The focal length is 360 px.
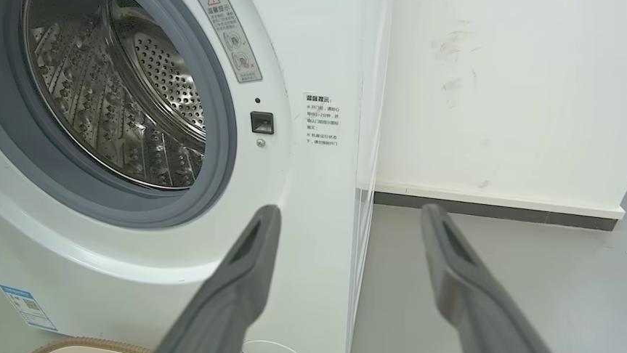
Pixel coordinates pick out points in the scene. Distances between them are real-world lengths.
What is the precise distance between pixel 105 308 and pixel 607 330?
0.963m

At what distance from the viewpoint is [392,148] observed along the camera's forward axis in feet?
3.297

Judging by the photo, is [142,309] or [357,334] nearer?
[142,309]

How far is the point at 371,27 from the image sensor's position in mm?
317

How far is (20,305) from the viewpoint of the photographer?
0.662 m

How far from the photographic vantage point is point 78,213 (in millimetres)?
518

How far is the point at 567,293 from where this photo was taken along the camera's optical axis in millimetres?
761

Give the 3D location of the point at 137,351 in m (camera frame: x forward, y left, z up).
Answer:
(0.517, 0.252, -0.252)

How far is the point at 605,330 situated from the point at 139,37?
116.5 centimetres

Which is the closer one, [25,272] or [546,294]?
[25,272]

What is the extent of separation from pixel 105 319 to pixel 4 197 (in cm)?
24.4

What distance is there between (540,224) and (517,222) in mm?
67

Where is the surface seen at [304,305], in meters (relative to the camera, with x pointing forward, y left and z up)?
(0.476, 0.012, -0.174)

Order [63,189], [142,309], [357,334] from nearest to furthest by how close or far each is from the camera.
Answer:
[63,189] → [142,309] → [357,334]

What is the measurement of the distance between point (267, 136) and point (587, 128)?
84.9 centimetres

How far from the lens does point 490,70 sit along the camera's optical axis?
2.711 ft

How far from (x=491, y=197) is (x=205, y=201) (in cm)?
82.9

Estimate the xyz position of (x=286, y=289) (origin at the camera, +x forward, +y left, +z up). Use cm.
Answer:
(46.8, 3.5, -14.8)

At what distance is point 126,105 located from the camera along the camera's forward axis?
0.812 meters

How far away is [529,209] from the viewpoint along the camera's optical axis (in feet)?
3.144

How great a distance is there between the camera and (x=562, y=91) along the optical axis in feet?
2.622

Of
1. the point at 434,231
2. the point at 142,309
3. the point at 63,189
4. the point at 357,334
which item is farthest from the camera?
the point at 357,334

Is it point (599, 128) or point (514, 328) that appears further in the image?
point (599, 128)
